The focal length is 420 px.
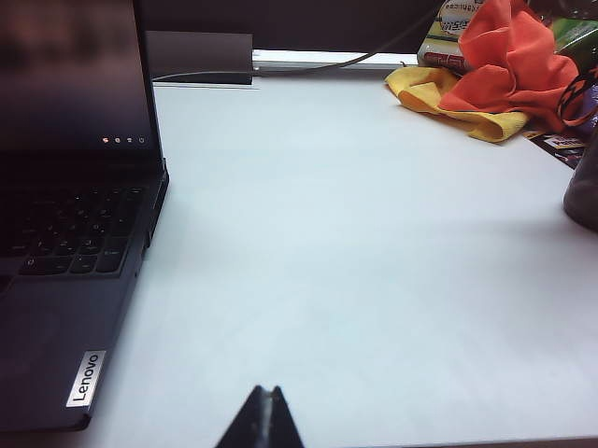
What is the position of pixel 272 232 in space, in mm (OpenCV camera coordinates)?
(-26, 8, 347)

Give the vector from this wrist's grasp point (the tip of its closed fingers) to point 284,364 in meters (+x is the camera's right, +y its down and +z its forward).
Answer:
(-0.003, 0.045, 0.149)

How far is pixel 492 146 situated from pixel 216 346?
39.6cm

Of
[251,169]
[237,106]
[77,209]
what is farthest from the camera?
[237,106]

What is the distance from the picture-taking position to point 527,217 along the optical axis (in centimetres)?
37.3

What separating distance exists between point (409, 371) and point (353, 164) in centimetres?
25.2

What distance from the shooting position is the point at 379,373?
24.1 cm

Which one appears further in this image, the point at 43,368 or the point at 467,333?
the point at 467,333

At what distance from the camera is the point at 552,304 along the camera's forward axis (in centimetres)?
28.8

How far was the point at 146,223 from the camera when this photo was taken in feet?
1.04

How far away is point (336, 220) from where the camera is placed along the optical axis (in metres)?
0.36

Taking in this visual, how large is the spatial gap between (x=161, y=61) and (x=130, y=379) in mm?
598

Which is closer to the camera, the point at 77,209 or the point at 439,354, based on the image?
the point at 439,354

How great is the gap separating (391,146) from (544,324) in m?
0.27

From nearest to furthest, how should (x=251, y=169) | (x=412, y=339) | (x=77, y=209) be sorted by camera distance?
(x=412, y=339), (x=77, y=209), (x=251, y=169)

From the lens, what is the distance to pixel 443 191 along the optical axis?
407 millimetres

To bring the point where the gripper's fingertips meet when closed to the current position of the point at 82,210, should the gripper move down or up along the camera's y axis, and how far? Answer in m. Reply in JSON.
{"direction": "up", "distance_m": 0.047}

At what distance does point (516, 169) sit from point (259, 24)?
0.48 meters

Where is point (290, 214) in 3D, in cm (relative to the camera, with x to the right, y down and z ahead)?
(-1.2, -0.7, 36.9)

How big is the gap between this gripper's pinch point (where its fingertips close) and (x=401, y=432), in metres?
0.15

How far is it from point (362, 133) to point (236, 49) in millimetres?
313

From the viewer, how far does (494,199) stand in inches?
15.65

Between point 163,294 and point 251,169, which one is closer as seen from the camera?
point 163,294

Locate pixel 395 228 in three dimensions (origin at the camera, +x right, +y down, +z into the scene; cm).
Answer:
(7.7, 0.5, 35.6)

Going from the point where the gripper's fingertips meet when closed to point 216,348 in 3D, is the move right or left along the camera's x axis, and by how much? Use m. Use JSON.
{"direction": "left", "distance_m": 0.043}

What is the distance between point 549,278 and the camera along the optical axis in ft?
1.02

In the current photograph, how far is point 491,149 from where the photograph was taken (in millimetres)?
486
